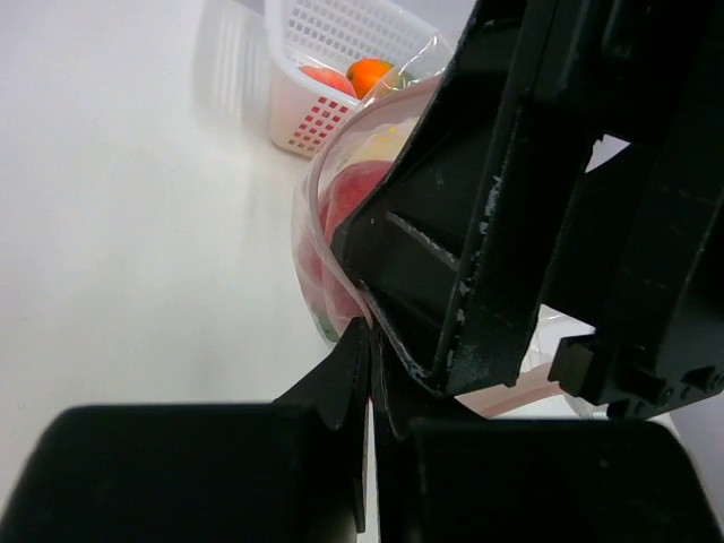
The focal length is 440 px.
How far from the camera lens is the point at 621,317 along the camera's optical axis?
0.069m

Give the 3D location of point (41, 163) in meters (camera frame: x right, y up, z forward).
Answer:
(-0.230, 0.077, 0.308)

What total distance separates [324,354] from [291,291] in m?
0.059

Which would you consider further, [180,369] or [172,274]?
[172,274]

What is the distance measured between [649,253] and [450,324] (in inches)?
1.26

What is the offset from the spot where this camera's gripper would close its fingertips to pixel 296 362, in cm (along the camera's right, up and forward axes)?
(-5.4, -4.9, 18.3)

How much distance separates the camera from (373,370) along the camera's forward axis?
10.1cm

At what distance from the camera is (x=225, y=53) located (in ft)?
1.620

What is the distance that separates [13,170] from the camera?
294 mm

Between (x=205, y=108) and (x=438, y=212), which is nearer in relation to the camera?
(x=438, y=212)

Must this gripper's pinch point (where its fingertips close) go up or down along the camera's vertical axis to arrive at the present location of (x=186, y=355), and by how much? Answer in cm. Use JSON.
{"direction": "down", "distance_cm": 3.6}

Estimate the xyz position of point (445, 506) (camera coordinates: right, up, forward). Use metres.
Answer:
(0.005, -0.016, 0.030)

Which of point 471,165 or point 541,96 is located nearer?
point 541,96

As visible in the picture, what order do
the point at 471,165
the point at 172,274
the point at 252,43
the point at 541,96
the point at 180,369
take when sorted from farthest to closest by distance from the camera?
the point at 252,43 > the point at 172,274 > the point at 180,369 > the point at 471,165 > the point at 541,96

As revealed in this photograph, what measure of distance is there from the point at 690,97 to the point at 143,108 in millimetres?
422

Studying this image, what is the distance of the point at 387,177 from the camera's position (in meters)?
0.114

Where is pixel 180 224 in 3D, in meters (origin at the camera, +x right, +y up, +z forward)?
(-0.146, 0.037, 0.342)

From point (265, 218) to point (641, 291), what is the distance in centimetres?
35.5

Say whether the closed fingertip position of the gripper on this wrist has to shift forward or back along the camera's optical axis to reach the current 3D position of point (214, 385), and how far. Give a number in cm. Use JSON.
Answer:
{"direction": "forward", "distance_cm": 14.1}

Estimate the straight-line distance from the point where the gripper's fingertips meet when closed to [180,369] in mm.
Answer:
187

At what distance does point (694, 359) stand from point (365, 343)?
0.072 m

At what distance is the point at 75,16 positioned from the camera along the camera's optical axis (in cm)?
40.1

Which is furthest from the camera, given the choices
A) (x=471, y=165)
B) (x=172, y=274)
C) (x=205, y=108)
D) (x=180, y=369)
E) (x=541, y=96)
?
(x=205, y=108)

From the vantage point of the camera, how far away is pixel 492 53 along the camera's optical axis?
0.076 metres

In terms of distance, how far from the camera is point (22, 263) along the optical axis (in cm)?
26.7

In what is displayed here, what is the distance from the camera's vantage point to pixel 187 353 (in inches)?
11.48

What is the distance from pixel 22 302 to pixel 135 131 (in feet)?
0.574
